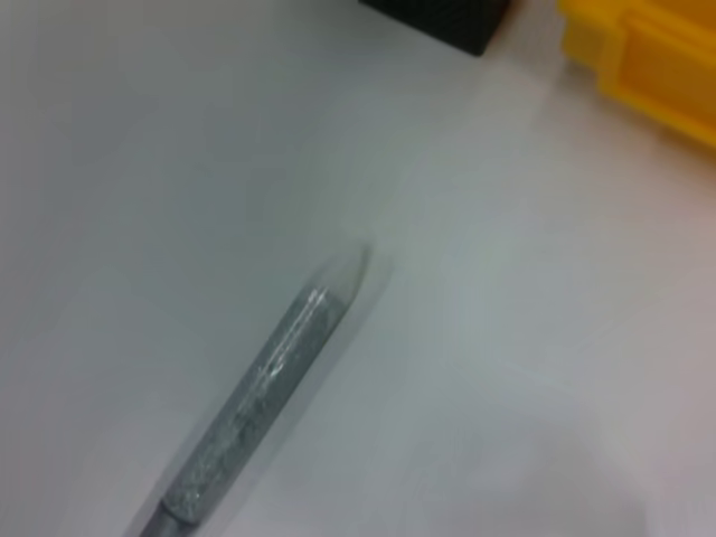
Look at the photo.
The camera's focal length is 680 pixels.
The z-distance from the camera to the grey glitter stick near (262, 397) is 0.20 m.
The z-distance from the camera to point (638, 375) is 0.20 m.
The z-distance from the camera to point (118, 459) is 0.22 m.
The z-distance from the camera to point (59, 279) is 0.23 m.
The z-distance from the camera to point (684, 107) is 0.18 m.
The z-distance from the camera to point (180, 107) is 0.23 m.
